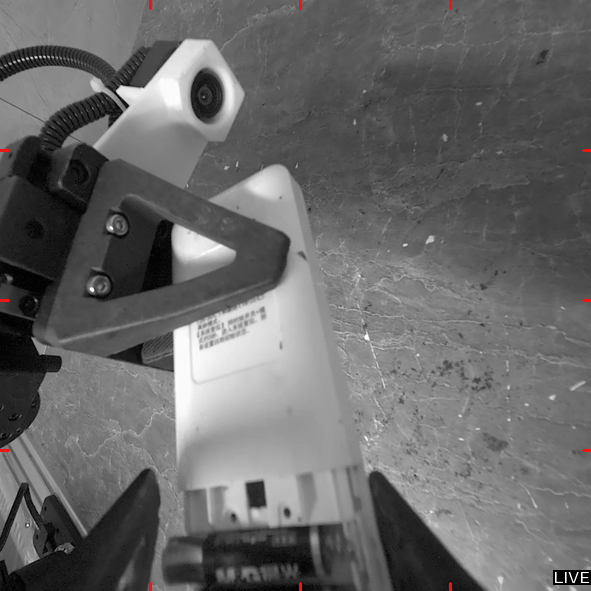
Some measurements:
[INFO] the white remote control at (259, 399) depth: 9 cm.
